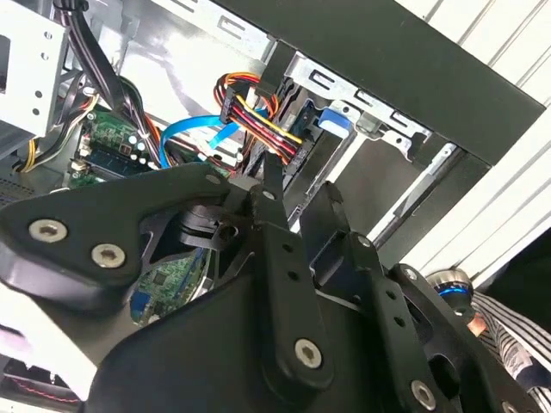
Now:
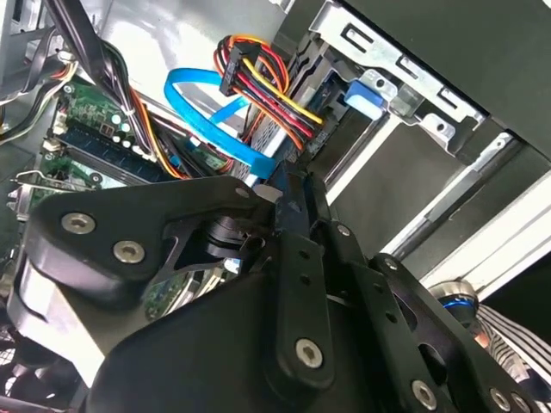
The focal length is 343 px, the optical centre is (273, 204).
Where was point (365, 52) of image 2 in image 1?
[329, 89]
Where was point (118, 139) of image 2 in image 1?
[135, 157]
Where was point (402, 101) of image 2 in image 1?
[367, 120]
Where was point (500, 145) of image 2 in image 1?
[447, 153]
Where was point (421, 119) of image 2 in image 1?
[384, 133]
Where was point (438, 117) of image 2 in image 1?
[396, 133]
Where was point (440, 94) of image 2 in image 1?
[392, 116]
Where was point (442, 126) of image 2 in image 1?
[400, 139]
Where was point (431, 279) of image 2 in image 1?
[427, 268]
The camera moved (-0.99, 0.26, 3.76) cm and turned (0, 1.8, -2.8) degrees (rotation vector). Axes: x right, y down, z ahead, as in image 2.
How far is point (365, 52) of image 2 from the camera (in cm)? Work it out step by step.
Same point in image 1: (329, 89)
Lens distortion: small
With the camera's turn undone = (329, 89) rotated by (0, -1.8, 2.8) degrees = (324, 92)
Disparity in x = 324 - 365 = -41 px
Pixels from centre = 324 - 273 = 51 px
Depth = (focal length · move right - pixels from centre · move ahead) / disparity = (343 · (-0.99) - 51 · 3.76) / (-41) = (-339.57 - 191.76) / (-41) = -531.33 / (-41) = 13.0 cm
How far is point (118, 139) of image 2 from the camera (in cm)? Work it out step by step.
Same point in image 1: (135, 157)
Lens distortion: small
With the camera's turn undone = (135, 157) rotated by (0, -1.8, 2.8) degrees = (125, 149)
Disparity in y = 149 - 139 = 10 px
Pixels from centre = 149 - 204 = -55 px
Depth = (focal length · move down - pixels from centre · move ahead) / disparity = (343 · 0.26 - (-55) · 3.76) / 10 = (89.18 - (-206.8)) / 10 = 295.98 / 10 = 29.6 cm
